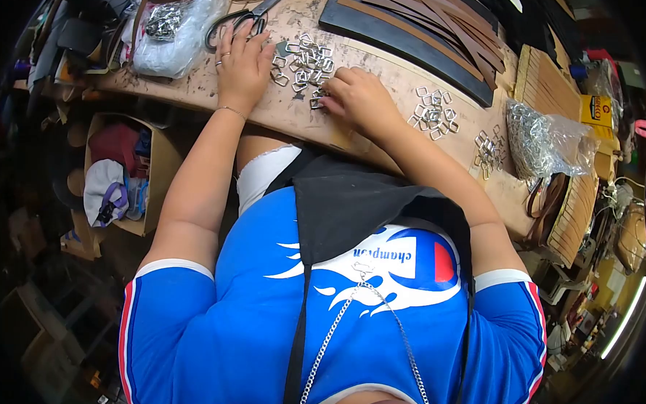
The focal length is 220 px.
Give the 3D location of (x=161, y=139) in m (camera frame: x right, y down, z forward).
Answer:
(-0.417, -0.159, 0.452)

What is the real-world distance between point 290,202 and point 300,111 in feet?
0.687

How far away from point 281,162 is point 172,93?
26.9 centimetres

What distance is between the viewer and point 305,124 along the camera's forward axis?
1.209 ft

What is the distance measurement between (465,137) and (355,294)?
0.410 meters

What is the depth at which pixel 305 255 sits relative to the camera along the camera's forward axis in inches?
7.09

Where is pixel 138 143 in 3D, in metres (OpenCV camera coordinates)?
(-0.540, -0.168, 0.473)

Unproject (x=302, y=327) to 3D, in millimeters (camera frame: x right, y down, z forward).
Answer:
(-15, 90, 142)

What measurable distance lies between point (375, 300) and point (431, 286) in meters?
0.050

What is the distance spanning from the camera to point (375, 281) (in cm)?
18.2

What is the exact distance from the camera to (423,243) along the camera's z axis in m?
0.195

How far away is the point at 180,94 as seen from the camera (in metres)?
0.328

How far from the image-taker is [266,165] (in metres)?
0.394

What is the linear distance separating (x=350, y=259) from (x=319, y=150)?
26.5 centimetres

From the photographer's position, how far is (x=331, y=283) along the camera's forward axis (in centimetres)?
17.6

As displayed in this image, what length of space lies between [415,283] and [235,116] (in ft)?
1.066

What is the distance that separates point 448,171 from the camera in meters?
0.278

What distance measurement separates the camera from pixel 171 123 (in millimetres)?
451
